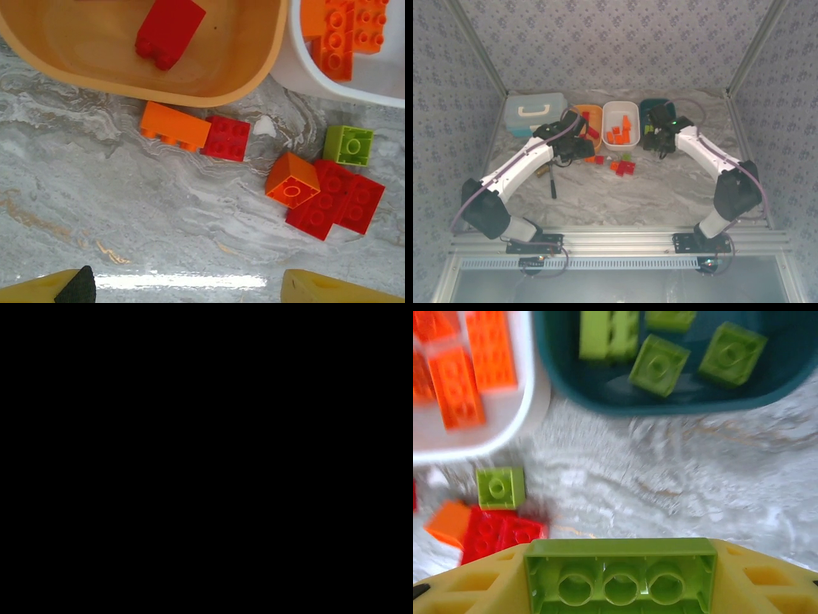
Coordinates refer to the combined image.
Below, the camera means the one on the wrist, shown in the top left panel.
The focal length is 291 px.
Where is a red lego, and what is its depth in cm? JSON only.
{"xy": [167, 29], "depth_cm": 19.0}
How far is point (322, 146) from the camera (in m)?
0.264
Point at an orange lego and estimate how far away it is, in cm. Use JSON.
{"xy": [174, 125], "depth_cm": 20.3}
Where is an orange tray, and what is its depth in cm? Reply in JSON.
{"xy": [74, 44], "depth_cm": 20.7}
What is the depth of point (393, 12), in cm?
25.4
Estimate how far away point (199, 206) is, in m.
0.248
